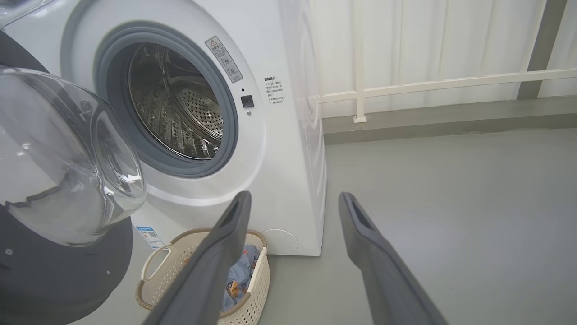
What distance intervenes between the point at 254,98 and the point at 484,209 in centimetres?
76.8

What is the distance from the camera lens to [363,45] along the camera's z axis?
1088 millimetres

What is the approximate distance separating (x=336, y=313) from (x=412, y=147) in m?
0.883

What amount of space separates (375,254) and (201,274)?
0.055m

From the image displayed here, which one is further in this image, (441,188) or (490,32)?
(490,32)

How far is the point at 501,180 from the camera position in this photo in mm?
764

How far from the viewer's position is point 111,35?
41.3cm

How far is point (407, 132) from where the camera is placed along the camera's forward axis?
113.7 cm

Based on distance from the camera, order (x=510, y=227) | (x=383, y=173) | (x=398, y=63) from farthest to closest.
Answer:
1. (x=398, y=63)
2. (x=383, y=173)
3. (x=510, y=227)

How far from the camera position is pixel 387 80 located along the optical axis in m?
1.175

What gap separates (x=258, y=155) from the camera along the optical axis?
1.615 feet

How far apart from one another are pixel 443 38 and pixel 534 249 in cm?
96.7

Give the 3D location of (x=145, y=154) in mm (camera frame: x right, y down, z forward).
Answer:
(-358, -64, 563)

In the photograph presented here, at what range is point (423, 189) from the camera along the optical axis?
2.648 feet

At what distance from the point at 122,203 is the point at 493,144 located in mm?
1343

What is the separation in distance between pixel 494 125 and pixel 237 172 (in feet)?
4.039

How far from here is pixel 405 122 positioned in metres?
1.161

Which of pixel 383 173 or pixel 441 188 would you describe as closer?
pixel 441 188

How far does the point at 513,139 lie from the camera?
957 millimetres

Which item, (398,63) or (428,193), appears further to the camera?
(398,63)

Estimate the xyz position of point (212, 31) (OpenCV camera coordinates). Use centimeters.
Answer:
(-12.7, -25.2, 37.5)

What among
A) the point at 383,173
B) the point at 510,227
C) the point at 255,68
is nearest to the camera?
the point at 255,68

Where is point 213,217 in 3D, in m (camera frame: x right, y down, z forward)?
(-0.202, 0.104, 0.610)
